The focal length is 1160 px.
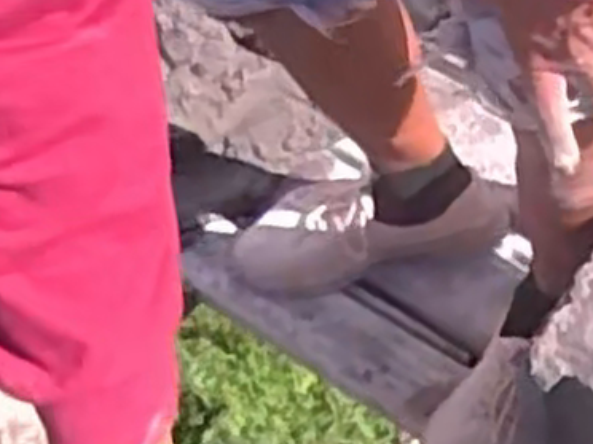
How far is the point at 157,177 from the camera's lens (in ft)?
1.642

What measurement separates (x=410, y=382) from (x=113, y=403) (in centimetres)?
75.3

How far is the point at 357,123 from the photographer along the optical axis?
107.1 centimetres

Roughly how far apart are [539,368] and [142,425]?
1.139 ft

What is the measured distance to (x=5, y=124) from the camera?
45.4 centimetres

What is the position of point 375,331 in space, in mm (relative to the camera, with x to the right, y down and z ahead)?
(86, 119, 1270)

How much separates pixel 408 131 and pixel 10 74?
0.728m

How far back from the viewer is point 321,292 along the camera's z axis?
50.08 inches

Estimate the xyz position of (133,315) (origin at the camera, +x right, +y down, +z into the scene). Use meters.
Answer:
(-0.066, 0.039, 0.515)

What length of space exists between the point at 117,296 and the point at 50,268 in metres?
0.031

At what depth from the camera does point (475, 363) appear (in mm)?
1232

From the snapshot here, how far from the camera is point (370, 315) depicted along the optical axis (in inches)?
50.37

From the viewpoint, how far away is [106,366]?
50.9cm

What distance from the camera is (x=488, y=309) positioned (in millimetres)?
1258

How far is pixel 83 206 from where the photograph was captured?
484mm

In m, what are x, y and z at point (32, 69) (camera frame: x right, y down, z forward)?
(-0.095, -0.057, 0.453)

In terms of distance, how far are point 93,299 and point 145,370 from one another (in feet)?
0.153
